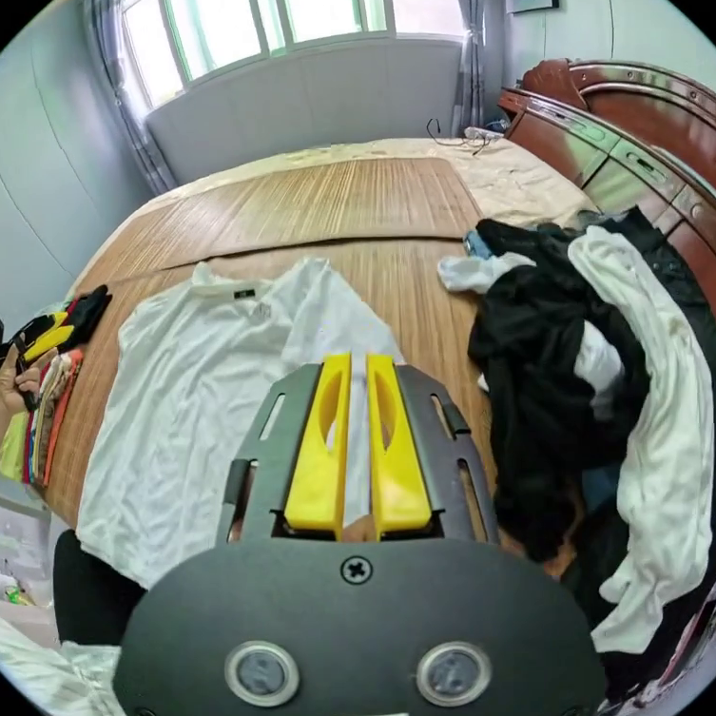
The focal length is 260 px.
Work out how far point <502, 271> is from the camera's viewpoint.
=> I'd say 0.454 m.
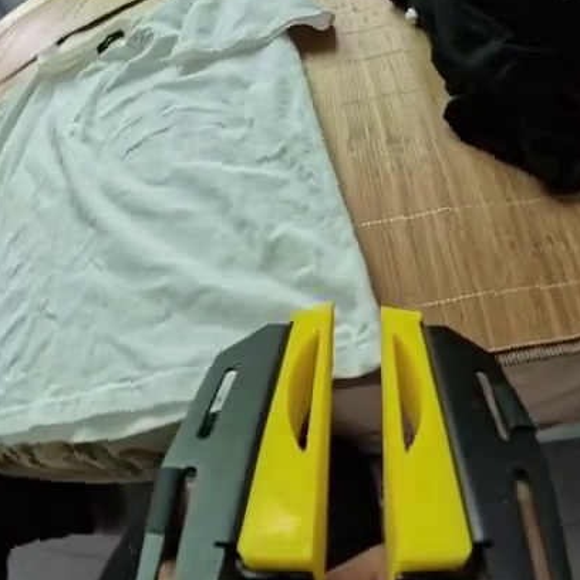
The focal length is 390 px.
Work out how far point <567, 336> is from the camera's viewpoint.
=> I'd say 0.231 m.
